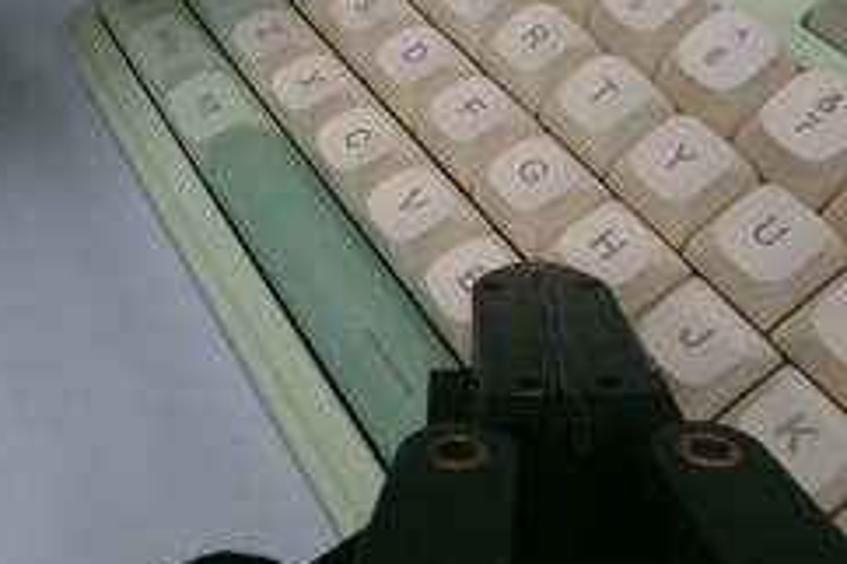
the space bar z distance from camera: 0.131 m
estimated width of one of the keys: 0.019 m
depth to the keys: 0.122 m
